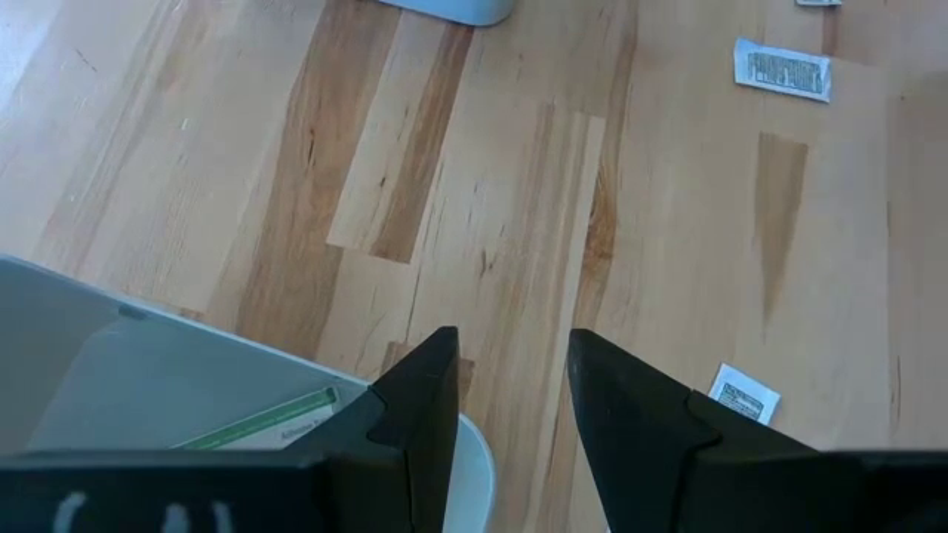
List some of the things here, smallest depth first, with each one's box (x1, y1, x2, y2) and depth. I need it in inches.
- green and white packet: [175, 386, 338, 450], 8.4 in
- light grey plastic bin: [0, 256, 495, 533], 8.4 in
- small white packet: [710, 363, 781, 425], 9.6 in
- small white packet: [733, 38, 832, 102], 11.8 in

